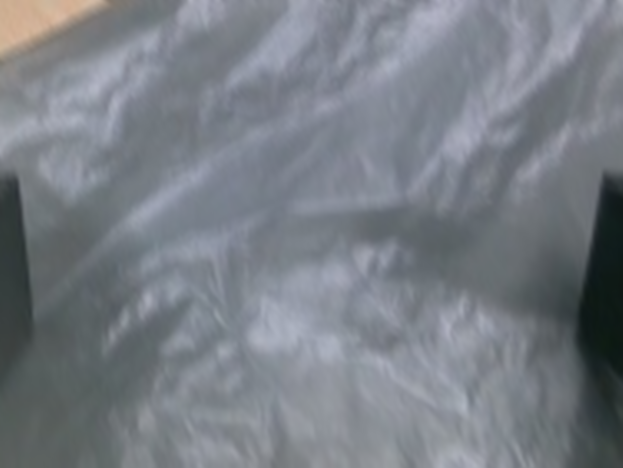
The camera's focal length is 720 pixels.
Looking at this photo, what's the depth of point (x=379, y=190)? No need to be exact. 4 inches.
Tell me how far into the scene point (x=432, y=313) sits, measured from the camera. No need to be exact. 4 inches.
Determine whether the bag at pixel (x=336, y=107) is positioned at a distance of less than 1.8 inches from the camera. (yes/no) No.
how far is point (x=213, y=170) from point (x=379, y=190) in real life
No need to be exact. 1 inch.
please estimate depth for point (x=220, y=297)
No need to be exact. 4 inches.
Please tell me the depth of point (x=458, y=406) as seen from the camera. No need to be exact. 4 inches.
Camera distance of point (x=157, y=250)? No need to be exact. 4 inches.
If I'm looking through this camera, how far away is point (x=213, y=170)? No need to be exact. 4 inches.
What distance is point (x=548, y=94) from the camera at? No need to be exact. 4 inches.
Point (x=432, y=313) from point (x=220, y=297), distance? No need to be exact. 1 inch.
